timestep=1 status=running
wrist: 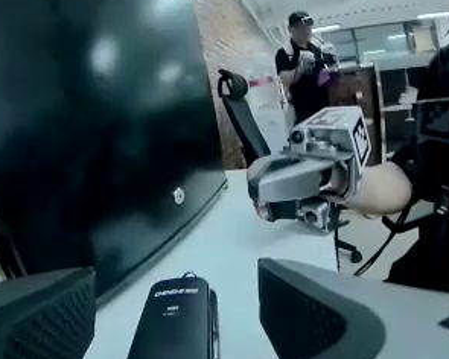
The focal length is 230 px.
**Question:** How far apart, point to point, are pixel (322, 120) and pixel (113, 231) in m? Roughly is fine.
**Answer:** 0.30 m

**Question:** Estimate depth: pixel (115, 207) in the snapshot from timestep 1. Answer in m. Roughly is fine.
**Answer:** 0.22 m

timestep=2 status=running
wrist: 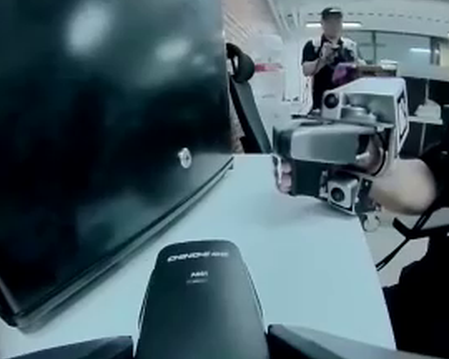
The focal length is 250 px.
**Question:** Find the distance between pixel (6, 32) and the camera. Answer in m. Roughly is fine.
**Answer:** 0.10 m

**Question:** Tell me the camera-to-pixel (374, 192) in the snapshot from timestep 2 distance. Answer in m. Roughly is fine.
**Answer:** 0.29 m

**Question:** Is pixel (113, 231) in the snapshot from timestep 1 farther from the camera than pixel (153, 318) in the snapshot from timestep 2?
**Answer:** yep

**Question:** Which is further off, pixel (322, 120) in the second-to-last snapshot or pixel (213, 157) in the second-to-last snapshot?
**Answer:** pixel (213, 157) in the second-to-last snapshot

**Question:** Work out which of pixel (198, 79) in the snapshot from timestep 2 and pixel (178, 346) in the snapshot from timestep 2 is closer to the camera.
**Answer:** pixel (178, 346) in the snapshot from timestep 2

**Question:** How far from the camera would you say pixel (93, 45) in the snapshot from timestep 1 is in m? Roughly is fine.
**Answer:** 0.19 m

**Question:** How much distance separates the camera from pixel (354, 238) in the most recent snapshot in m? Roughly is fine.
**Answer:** 0.24 m

